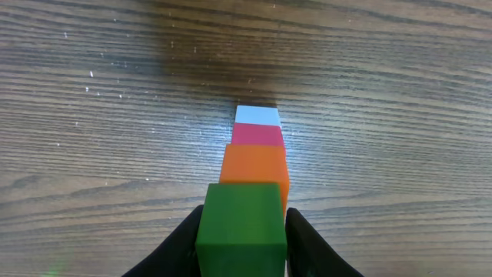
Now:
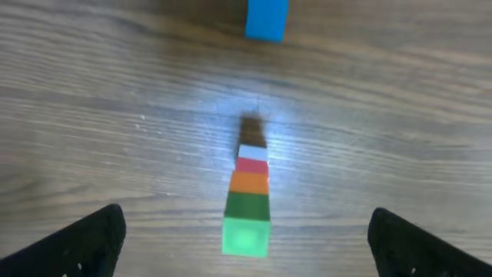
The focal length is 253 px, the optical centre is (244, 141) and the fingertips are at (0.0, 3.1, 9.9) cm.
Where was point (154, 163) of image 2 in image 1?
[121, 140]
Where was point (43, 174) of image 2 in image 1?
out of view
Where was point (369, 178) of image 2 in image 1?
[420, 140]
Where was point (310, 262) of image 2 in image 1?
[337, 250]
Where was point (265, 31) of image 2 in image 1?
out of view
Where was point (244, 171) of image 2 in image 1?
[247, 142]
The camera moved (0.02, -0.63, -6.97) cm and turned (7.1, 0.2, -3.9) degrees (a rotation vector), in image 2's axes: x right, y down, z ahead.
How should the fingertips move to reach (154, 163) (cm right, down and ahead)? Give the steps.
In image 1: (121, 140)
Lens distortion: small
Corrected for the turn = (121, 140) rotated by (-7.1, -0.2, 3.9) degrees = (119, 163)
Disparity in x = 119 - 154 = -35 px
Pixels from centre = 119 - 244 = -125 px
Depth = (focal length · move right - pixels from centre · move ahead) / disparity = (253 · 0.02 - (-125) · (-6.97)) / (-35) = (5.06 - 871.25) / (-35) = -866.19 / (-35) = 24.7 cm
Right of the camera = (x - centre x) · depth / focal length = (154 - 244) · 24.7 / 253 = -8.8 cm
Down from the camera = (y - centre y) · depth / focal length = (163 - 141) · 24.7 / 253 = 2.1 cm
From the fingertips = (right, down, depth) - fingertips = (-8.8, 2.1, 24.7) - (0.0, 3.1, 9.9) = (-8.8, -1.0, 14.8) cm
Would the fingertips close on that exact spot? no
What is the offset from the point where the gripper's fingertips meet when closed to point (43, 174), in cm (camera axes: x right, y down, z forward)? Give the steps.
In image 1: out of view, so can't triangulate
Depth by eye ≈ 24.9 cm
Right of the camera ≈ -20.1 cm
Down from the camera ≈ 3.3 cm
From the fingertips = (right, down, depth) - fingertips = (-20.1, 3.3, 24.9) - (0.0, 3.1, 9.9) = (-20.1, 0.2, 15.0) cm
Would the fingertips close on that exact spot? no
